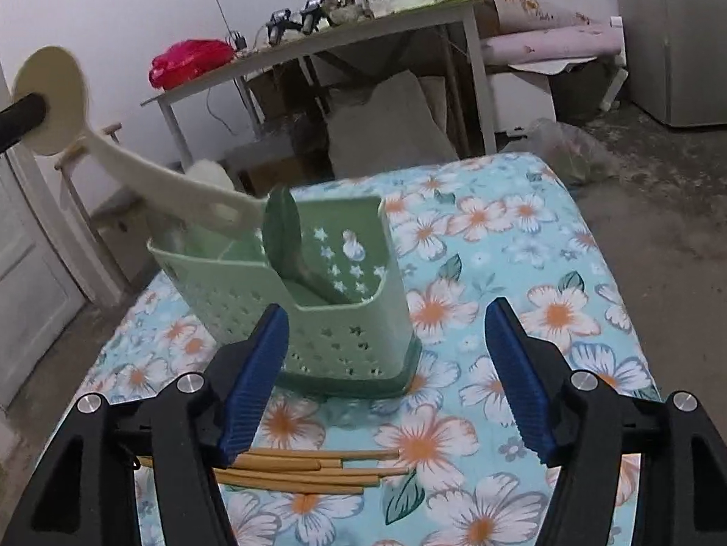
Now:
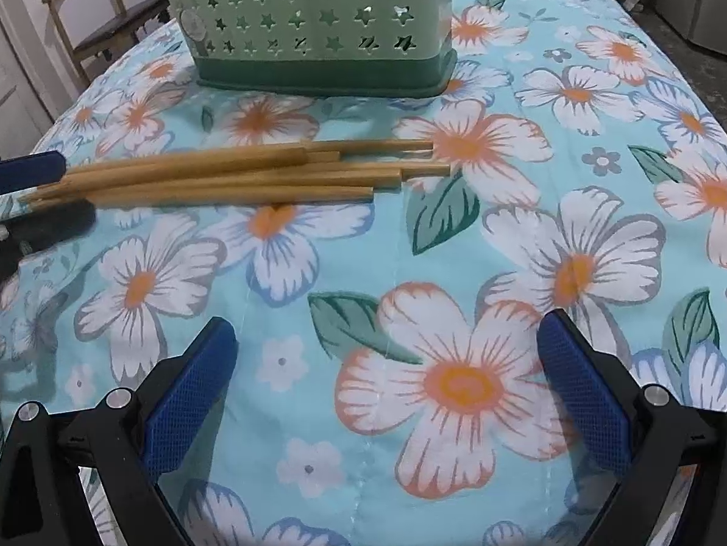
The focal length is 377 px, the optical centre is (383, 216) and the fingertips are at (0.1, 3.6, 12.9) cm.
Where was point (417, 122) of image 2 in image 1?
[390, 429]
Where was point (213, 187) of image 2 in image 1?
[264, 479]
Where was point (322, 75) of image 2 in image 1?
[322, 385]
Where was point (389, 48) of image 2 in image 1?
[366, 374]
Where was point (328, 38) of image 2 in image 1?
[321, 367]
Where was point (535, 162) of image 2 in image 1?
[465, 456]
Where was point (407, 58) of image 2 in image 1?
[380, 378]
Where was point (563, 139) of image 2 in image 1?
[488, 433]
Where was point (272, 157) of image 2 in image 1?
[299, 464]
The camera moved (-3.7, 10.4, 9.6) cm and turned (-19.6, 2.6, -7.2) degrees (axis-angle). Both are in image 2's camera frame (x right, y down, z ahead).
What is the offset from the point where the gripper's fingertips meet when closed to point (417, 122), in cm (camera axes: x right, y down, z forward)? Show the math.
Same point in image 1: (390, 429)
Lens distortion: too large to triangulate
Depth ≈ 17.2 cm
Right of the camera = (x − centre x) × depth / focal length = (417 − 383) × 17.2 / 377 = 1.6 cm
Down from the camera = (y − centre y) × depth / focal length = (122 − 216) × 17.2 / 377 = -4.3 cm
Offset = (right, down, depth) − fingertips = (1.6, -4.3, 17.2) − (0.1, 3.6, 12.9) = (1.5, -7.9, 4.3) cm
If I closed now, would that point be between the fingertips? no
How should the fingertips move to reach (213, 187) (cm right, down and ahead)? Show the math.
Same point in image 1: (264, 479)
Lens distortion: too large to triangulate
Depth ≈ 15.4 cm
Right of the camera ≈ -7.5 cm
Down from the camera ≈ -1.3 cm
Offset = (right, down, depth) − fingertips = (-7.5, -1.3, 15.4) − (0.1, 3.6, 12.9) = (-7.6, -4.9, 2.5) cm
If I closed now, would that point be between the fingertips? no
